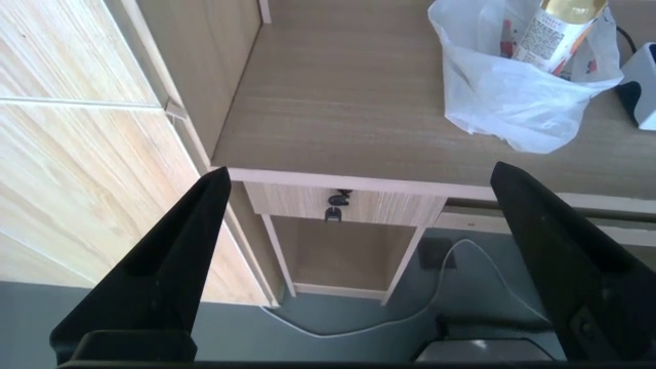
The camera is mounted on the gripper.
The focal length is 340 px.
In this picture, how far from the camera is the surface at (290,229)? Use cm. I'd say 83.5 centimetres.
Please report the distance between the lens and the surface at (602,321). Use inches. Close to 3.0 inches.
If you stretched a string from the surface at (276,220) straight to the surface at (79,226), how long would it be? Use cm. I get 33.0 centimetres.
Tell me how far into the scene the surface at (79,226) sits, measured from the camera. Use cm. 58.4 centimetres from the camera.
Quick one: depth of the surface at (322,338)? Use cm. About 95.1 centimetres.
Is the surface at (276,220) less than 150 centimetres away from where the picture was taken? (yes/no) Yes
